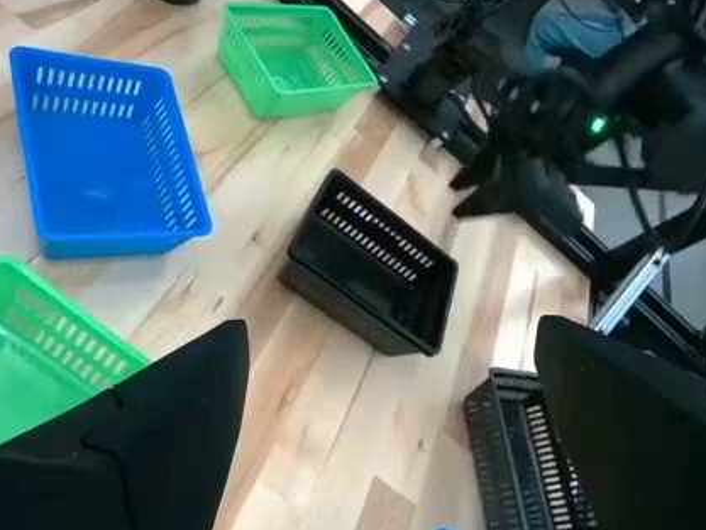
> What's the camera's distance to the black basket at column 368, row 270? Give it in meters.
Approximately 0.549 meters.
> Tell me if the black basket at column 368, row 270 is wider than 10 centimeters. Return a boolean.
true
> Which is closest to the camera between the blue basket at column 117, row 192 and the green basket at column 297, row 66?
The blue basket, it seems.
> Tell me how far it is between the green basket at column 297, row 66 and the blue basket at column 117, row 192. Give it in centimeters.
The distance is about 30.4 centimeters.
